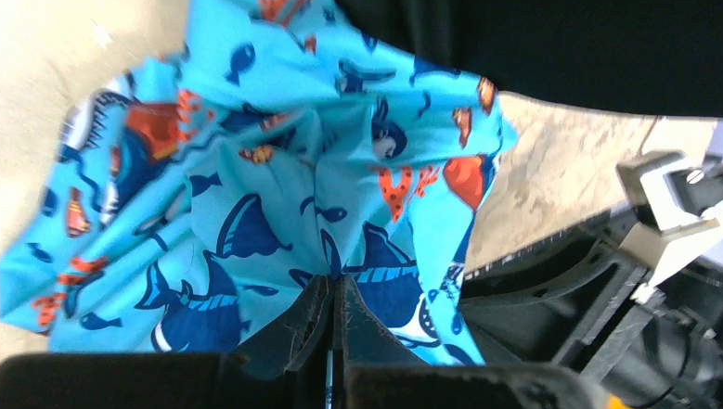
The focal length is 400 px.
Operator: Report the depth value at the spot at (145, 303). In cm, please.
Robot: 16.6 cm
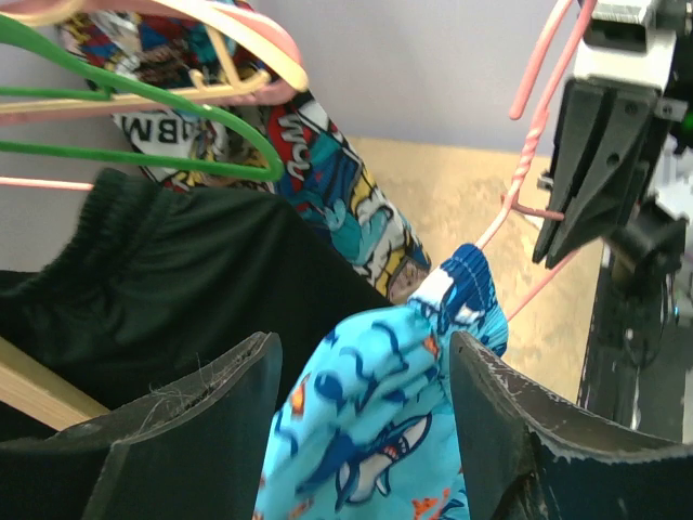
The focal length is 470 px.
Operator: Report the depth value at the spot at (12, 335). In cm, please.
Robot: 33.4 cm
